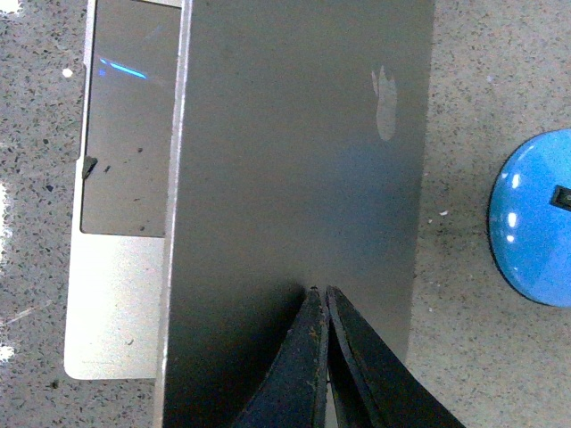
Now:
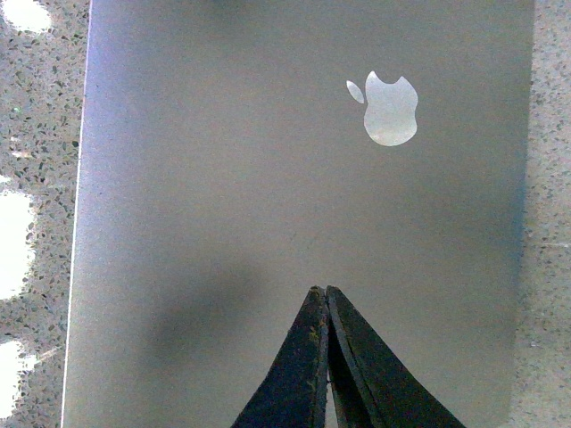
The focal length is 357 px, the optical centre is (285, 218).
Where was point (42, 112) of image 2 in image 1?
[18, 116]
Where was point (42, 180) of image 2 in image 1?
[18, 171]
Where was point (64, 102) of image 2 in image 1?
[36, 109]
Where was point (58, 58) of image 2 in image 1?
[31, 72]
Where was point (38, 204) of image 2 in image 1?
[16, 191]
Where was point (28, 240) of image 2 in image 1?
[7, 219]
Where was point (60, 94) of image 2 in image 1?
[32, 101]
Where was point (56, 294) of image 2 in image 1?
[31, 263]
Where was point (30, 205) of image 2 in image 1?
[9, 191]
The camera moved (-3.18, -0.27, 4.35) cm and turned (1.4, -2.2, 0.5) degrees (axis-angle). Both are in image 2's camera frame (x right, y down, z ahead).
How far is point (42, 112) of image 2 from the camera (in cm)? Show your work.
In image 1: (18, 116)
Lens distortion: small
With the camera's turn undone = (18, 116) rotated by (-1.4, 2.2, -0.5) degrees = (40, 130)
Parallax in y = 130 − 112 = 18 px
Pixels from centre = 130 − 218 = -88 px
Depth = (focal length × move down − pixels from centre × move ahead) / parallax = (357 × (-0.27) − (-88) × 4.35) / 18 = (-96.39 − (-382.8)) / 18 = 286.41 / 18 = 15.9 cm
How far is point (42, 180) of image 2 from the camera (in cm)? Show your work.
In image 1: (18, 171)
Lens distortion: small
With the camera's turn undone = (18, 171) rotated by (-1.4, 2.2, -0.5) degrees = (39, 183)
Parallax in x = 39 − 42 = -3 px, too small to triangulate
Depth ≈ 15.5 cm
